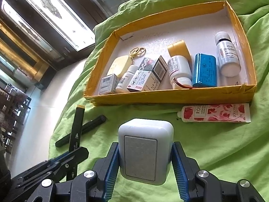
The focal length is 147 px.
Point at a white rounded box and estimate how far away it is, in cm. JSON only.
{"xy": [145, 131], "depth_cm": 9.6}
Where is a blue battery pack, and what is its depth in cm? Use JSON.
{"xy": [204, 70], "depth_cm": 19.4}
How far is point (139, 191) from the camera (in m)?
0.171
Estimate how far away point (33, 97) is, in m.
2.585
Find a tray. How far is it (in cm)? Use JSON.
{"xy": [166, 95], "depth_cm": 19.9}
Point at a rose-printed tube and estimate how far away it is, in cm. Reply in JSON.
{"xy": [214, 112], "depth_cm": 17.3}
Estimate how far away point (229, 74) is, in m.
0.183
